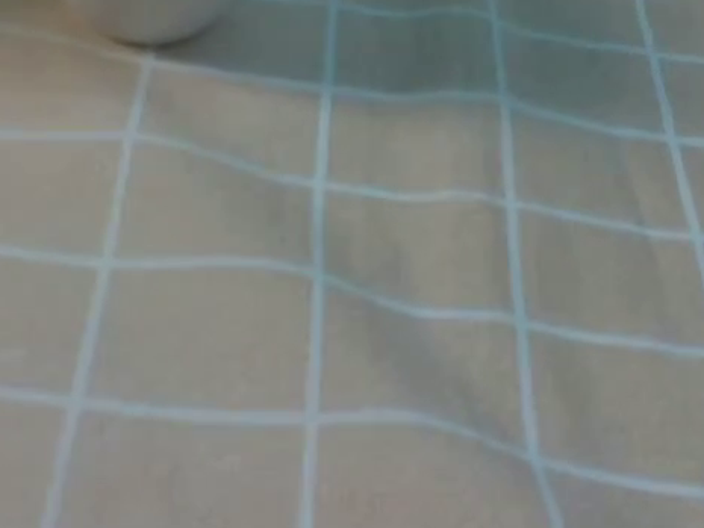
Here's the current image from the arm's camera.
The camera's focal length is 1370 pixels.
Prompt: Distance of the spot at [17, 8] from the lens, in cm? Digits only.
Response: 36

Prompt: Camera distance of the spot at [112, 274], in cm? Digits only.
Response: 30

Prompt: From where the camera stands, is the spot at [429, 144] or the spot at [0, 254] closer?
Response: spot at [0, 254]

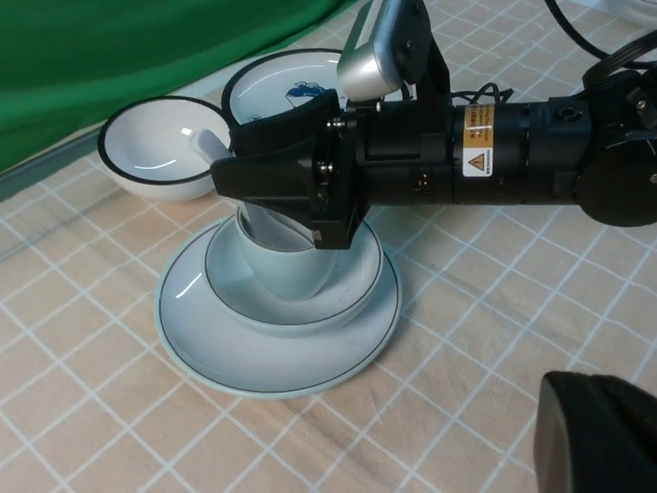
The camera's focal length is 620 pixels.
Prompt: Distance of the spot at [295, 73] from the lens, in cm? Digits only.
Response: 68

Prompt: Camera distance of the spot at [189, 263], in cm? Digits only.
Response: 48

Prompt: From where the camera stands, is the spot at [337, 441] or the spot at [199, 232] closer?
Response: spot at [337, 441]

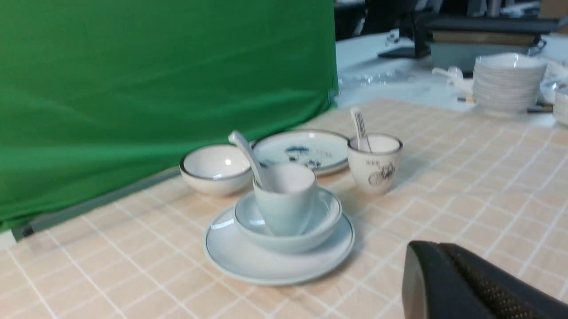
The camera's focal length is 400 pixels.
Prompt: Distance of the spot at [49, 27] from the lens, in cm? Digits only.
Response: 52

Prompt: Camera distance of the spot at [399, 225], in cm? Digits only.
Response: 52

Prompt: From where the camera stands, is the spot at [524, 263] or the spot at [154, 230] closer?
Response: spot at [524, 263]

